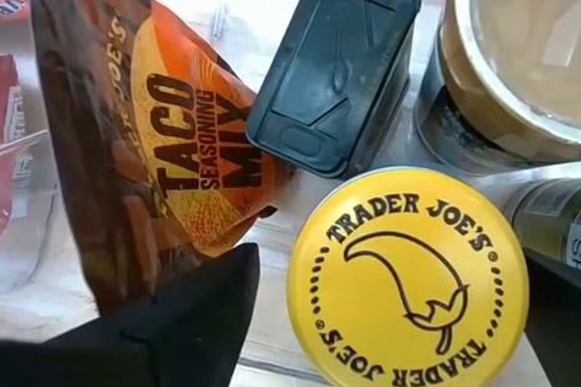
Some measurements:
Operator: vertically in the picture, does the taco mix pouch near x=170, y=182 go down or up to reach the yellow lid near x=410, y=283? Return JSON.
Robot: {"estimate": "down"}
Operator: The taco mix pouch near x=170, y=182 stays put; if you carried the yellow lid near x=410, y=283 there, would you move it right or left across the image? Return JSON.
Robot: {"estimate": "left"}
Operator: Can you tell me whether moving the gripper 0.021 meters forward would bring its fingertips beyond the taco mix pouch near x=170, y=182? Return JSON.
Robot: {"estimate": true}
Operator: What depth direction, closer to the camera or farther from it, takes the yellow lid near x=410, y=283 to the taco mix pouch near x=170, y=182? Return JSON.
Robot: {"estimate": "farther"}
